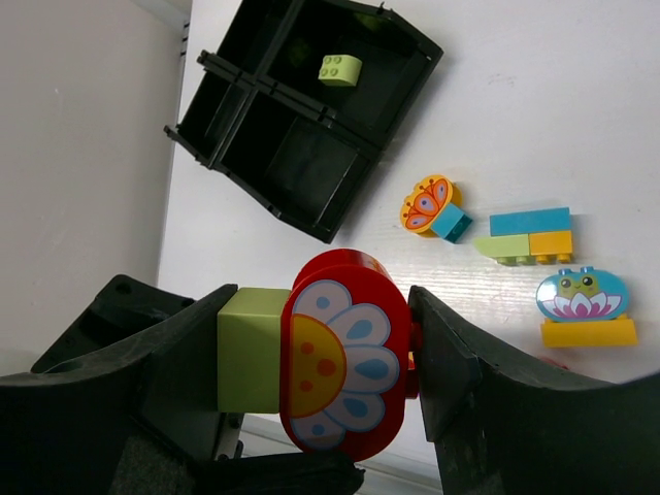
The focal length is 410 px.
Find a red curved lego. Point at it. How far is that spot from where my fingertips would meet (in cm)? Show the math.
Where the fingertips would meet: at (322, 296), depth ≈ 14.9 cm
Red curved lego: at (344, 391), depth ≈ 12.1 cm
Forward = object depth - fingertip depth = 12.1 - 14.9 = -2.8 cm
Right of the fingertips ≈ 0.8 cm
Down from the fingertips ≈ 2.5 cm
Distance = sqrt(forward^2 + right^2 + down^2) = sqrt((-2.8)^2 + 0.8^2 + 2.5^2) = 3.8 cm
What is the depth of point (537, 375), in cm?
7.0
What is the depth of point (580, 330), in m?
0.313
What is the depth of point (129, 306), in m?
0.186
